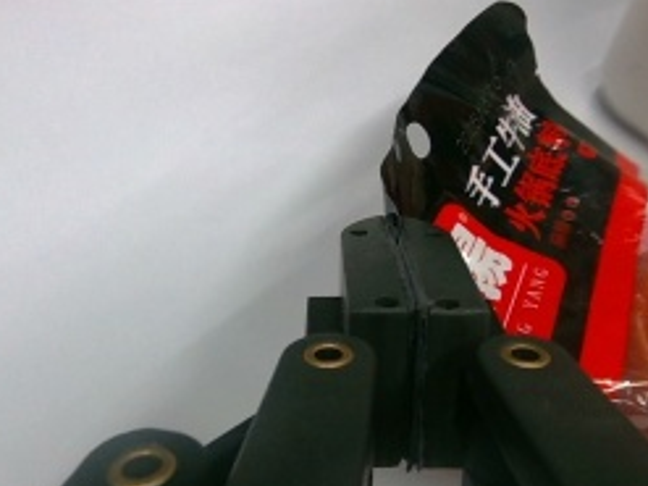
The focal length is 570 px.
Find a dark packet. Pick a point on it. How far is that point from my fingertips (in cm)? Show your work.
Where the fingertips would meet: pixel (379, 270), depth ≈ 10.8 cm
Dark packet: pixel (518, 182), depth ≈ 12.8 cm
Forward = object depth - fingertip depth = 12.8 - 10.8 = 2.0 cm
Right of the fingertips ≈ 3.2 cm
Down from the fingertips ≈ -2.1 cm
Total distance = √(forward² + right² + down²) = √(2.0² + 3.2² + (-2.1)²) = 4.3 cm
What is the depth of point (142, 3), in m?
0.193
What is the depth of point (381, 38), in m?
0.205
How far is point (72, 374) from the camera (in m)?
0.124
